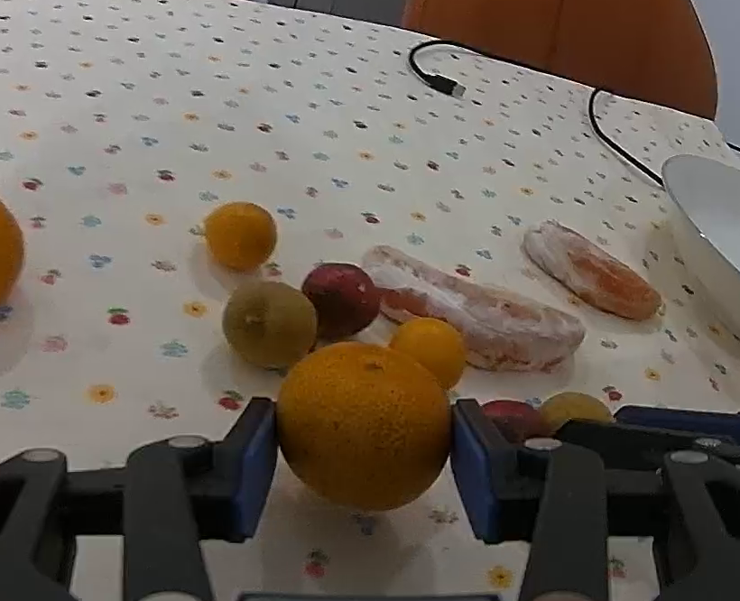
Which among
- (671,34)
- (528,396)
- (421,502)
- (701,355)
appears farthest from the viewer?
(671,34)

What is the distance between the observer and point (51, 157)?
9.99 inches

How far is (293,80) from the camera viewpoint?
381 millimetres

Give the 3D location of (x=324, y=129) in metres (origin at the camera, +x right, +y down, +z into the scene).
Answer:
(-0.024, -0.088, 0.340)

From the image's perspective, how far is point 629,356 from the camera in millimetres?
264

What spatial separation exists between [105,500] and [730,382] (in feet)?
0.893

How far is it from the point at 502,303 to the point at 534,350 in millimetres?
20

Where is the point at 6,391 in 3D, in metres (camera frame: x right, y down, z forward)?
(-0.100, 0.026, 0.166)

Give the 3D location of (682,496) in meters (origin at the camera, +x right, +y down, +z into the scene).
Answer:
(0.044, 0.028, 0.085)

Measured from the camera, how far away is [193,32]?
402 mm

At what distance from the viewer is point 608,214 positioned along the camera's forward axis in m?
0.366

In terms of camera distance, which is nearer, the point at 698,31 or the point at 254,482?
the point at 254,482

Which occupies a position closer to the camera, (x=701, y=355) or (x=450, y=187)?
(x=701, y=355)

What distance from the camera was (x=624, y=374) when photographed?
0.255 meters

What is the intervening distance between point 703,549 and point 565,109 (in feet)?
1.567

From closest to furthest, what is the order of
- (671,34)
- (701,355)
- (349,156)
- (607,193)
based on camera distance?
(701,355), (349,156), (607,193), (671,34)

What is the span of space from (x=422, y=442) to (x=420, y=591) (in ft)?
0.160

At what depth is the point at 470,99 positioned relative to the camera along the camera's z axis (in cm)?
44.6

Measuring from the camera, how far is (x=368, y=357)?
0.150m

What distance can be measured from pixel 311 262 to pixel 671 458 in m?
0.175

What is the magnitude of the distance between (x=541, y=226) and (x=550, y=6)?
49.6 cm

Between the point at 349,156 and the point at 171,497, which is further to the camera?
the point at 349,156

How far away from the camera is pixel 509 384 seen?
0.232 m
